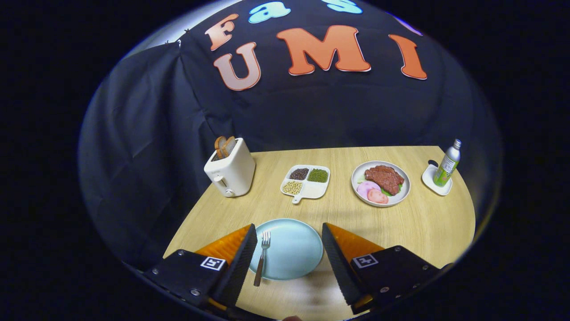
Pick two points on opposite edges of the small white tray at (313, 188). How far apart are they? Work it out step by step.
True span: about 16.6 cm
Opposite edges: (281, 183), (327, 186)
Apparent span = sqrt((327 - 281)^2 + (186 - 183)^2) = 46 px
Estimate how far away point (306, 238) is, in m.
0.328
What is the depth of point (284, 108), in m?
0.652
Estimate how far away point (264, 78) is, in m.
0.559
